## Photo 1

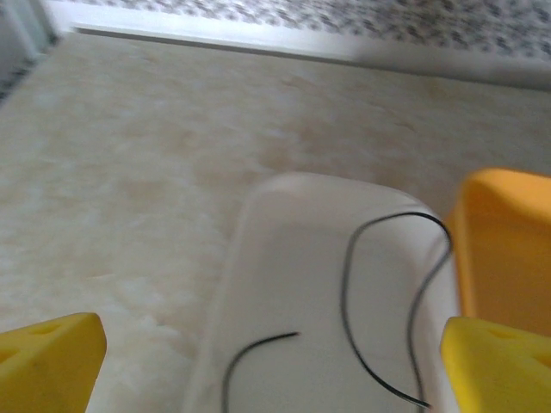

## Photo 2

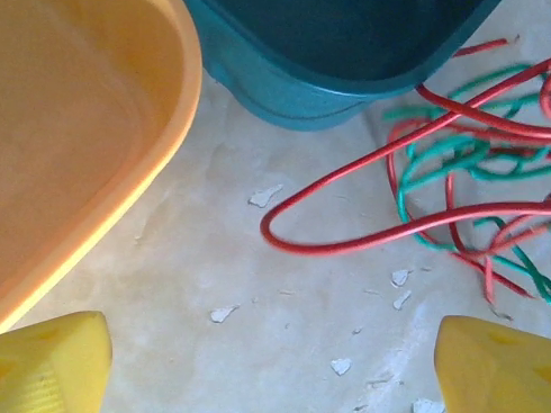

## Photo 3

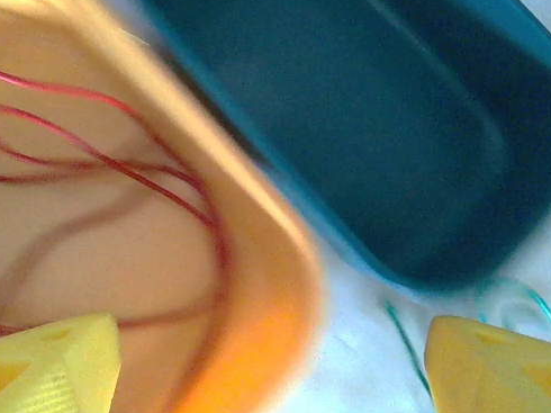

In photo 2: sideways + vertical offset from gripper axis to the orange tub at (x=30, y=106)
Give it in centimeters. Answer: 10.1 cm left; 1.8 cm up.
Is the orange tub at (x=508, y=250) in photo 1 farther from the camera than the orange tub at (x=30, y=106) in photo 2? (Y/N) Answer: Y.
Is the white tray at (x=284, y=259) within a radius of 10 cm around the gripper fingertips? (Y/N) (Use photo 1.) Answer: N.
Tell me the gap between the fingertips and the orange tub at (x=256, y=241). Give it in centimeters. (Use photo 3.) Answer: Approximately 14.5 cm.
